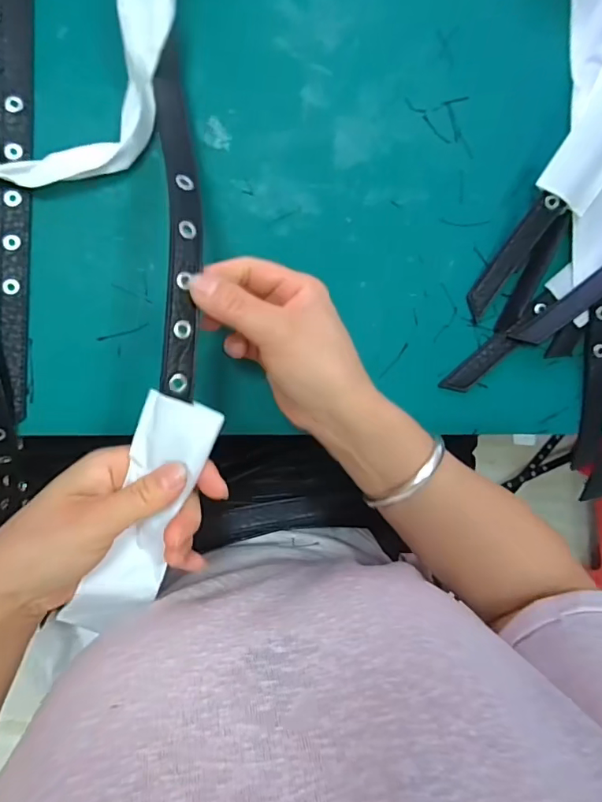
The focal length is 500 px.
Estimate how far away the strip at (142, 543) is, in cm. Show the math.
Endpoints: (191, 402), (94, 635)
Physical size ≈ 14.5 cm
Size in pixels = sqrt((191 - 94)^2 + (635 - 402)^2) = 252 px
Distance = focal length * physical size / size in pixels = 500 * 14.5 / 252 = 28.8 cm
